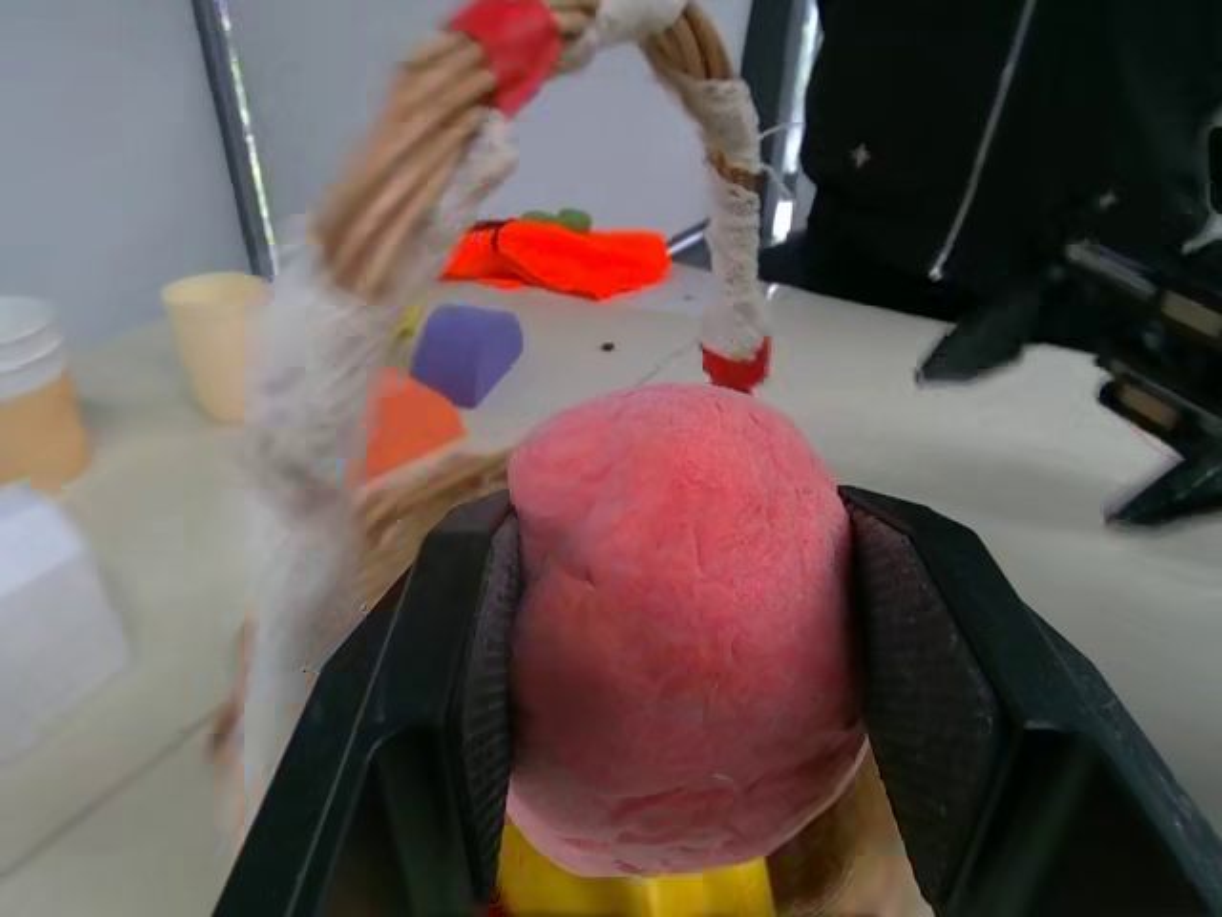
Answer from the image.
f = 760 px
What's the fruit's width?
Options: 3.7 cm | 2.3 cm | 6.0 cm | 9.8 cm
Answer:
3.7 cm
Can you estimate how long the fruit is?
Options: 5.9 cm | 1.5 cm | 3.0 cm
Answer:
5.9 cm
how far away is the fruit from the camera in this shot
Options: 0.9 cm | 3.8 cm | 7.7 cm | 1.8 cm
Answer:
7.7 cm
